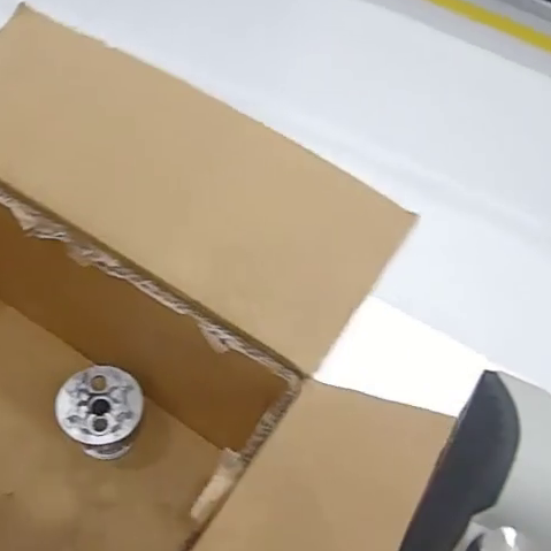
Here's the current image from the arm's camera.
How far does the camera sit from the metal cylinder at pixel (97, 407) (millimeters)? Around 382 millimeters.
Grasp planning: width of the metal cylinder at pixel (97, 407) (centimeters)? Looks like 6 centimeters.
